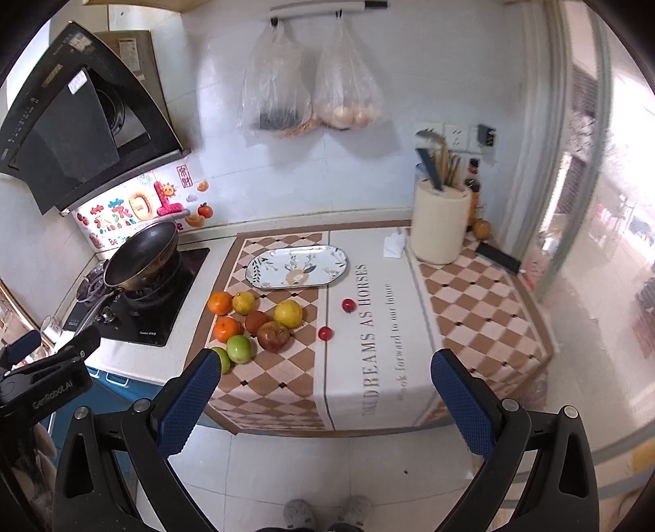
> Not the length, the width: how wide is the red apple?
I'd say 6.3 cm.
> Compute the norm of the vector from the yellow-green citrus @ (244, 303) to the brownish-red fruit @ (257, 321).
I get 7.4 cm.
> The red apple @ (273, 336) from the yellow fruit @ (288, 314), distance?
My estimate is 6.5 cm.
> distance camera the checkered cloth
Close to 55.3 cm.
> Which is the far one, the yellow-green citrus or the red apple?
Farther: the yellow-green citrus
